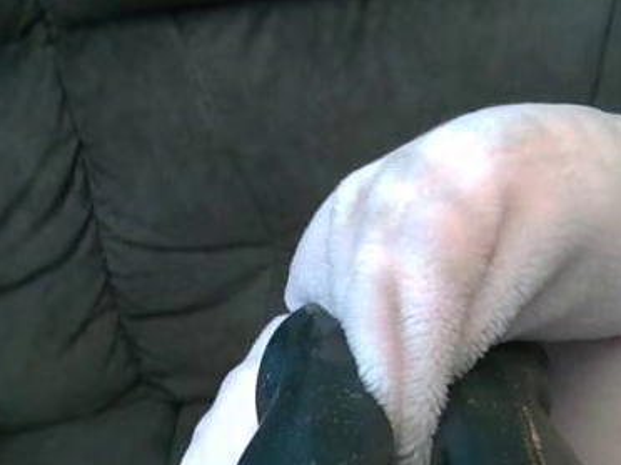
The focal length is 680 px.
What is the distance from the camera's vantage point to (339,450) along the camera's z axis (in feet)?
0.196

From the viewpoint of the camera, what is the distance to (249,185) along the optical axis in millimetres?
535

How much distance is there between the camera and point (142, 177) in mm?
545

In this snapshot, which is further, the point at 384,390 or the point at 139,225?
the point at 139,225

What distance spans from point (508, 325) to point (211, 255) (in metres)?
0.500

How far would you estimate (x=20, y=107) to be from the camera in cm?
54.1

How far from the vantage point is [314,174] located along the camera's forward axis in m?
0.525

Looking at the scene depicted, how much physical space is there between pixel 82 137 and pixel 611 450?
51.3 centimetres

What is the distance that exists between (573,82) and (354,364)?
485mm

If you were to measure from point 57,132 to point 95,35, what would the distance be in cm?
8.1

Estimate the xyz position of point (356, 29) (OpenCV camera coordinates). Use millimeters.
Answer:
(34, -146, 499)

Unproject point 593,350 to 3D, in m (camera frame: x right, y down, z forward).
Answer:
(0.042, 0.017, 0.097)

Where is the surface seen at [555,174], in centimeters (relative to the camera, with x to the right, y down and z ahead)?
(2.9, -0.7, 7.8)

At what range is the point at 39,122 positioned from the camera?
1.784ft

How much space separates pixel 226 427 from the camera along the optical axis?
0.118 meters

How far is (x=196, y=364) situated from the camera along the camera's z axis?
59.9cm

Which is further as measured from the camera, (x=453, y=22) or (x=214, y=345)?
(x=214, y=345)

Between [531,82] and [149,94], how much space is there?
285mm

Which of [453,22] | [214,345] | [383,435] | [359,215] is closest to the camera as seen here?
[383,435]

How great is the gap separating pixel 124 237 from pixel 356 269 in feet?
1.695

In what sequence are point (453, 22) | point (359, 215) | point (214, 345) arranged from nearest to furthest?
point (359, 215), point (453, 22), point (214, 345)

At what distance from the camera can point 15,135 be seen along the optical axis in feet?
1.785

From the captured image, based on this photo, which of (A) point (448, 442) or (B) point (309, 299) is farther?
(B) point (309, 299)
